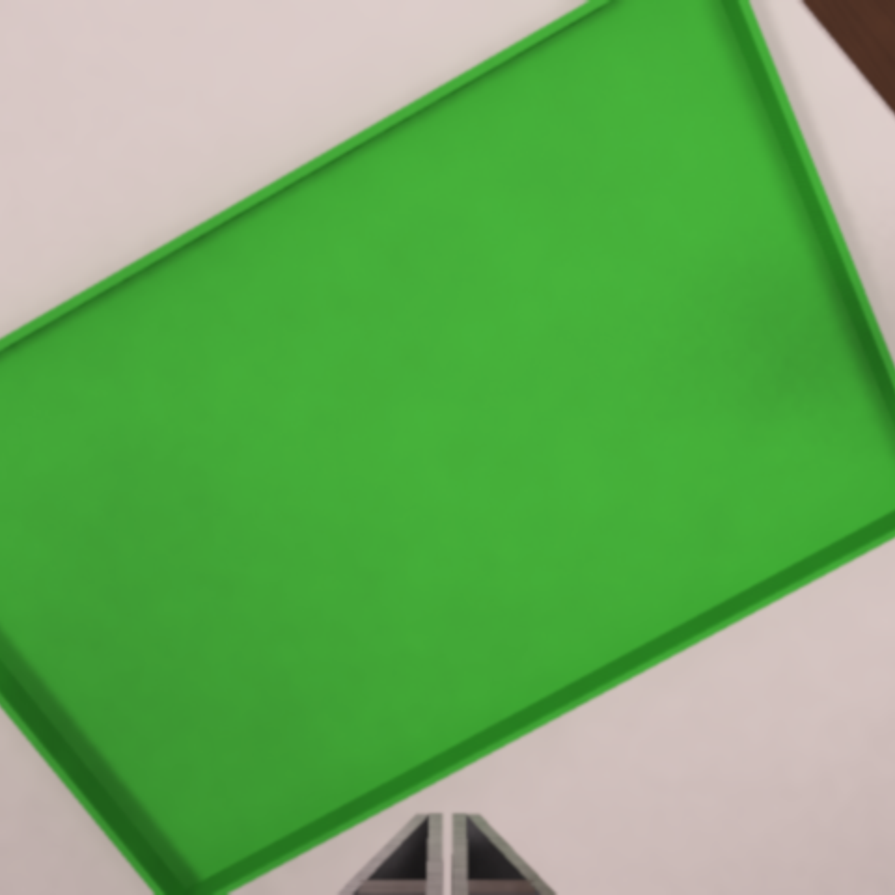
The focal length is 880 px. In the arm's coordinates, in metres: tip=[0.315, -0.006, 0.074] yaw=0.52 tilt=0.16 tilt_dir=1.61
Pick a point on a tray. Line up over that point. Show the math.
Tray: at (413, 446)
Going straight down, the gripper lands at: (409, 466)
Gap right in the picture ≈ 0.000 m
Gap up in the picture ≈ 0.007 m
Picture right, in the arm's axes = (cos(yaw), sin(yaw)) = (cos(0.52), sin(0.52)) = (0.868, 0.497)
Picture up, in the arm's axes = (-sin(yaw), cos(yaw)) = (-0.497, 0.868)
Move = gap right × picture right + gap up × picture up = 0.000 × (0.868, 0.497) + 0.007 × (-0.497, 0.868) = (-0.003, 0.006) m
Target = tip + move = (0.315, -0.006) + (-0.003, 0.006) = (0.312, 0.000) m
Length of the move = √((-0.003)² + 0.006²) = 0.007 m
Lined up to begin with (within 0.02 m)? 0.007 < 0.02, so yes
